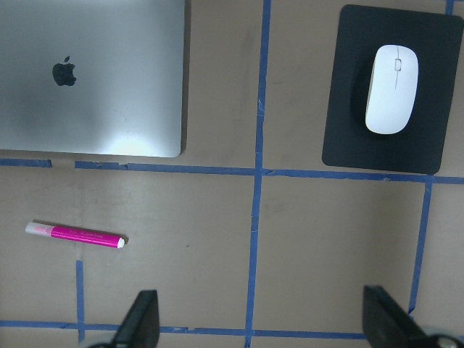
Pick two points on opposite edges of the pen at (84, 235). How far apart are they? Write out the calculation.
Physical size ≈ 13.9 cm
Endpoints: (26, 226), (124, 242)
Apparent size = √((124 − 26)² + (242 − 226)²) = 99 px
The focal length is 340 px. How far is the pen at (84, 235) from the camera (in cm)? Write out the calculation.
Depth = focal length × physical size ÷ apparent size = 340 × 13.9 ÷ 99 = 47.7 cm
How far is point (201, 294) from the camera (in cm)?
49.0
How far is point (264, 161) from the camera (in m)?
0.46
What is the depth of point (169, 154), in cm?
44.8
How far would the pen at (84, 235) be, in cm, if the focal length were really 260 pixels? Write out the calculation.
Depth = focal length × physical size ÷ apparent size = 260 × 13.9 ÷ 99 = 36.5 cm
